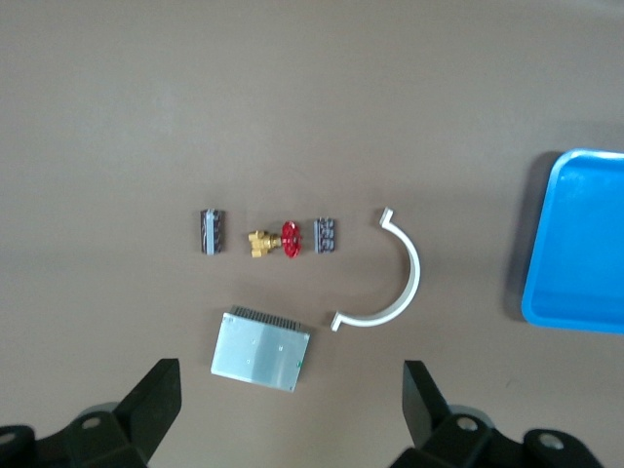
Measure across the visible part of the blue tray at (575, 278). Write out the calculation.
Physical size ≈ 26.2 cm
Edges: (572, 150), (572, 328)
Apparent size = 328 - 150 = 178 px
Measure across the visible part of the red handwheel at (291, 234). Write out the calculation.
Physical size ≈ 5.0 cm
Edges: (291, 221), (291, 257)
Apparent size = 257 - 221 = 36 px
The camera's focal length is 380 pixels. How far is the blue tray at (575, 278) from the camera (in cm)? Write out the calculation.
Distance from the camera = focal length · physical size / apparent size = 380 · 26.2 / 178 = 55.9 cm
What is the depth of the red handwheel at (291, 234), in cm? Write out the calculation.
Distance from the camera = focal length · physical size / apparent size = 380 · 5.0 / 36 = 52.8 cm
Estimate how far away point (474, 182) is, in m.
0.55
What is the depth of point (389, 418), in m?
0.62
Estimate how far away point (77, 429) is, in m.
0.10
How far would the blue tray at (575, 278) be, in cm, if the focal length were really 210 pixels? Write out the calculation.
Distance from the camera = focal length · physical size / apparent size = 210 · 26.2 / 178 = 30.9 cm
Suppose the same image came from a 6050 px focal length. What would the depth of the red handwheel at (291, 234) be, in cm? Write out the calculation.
Distance from the camera = focal length · physical size / apparent size = 6050 · 5.0 / 36 = 840.3 cm
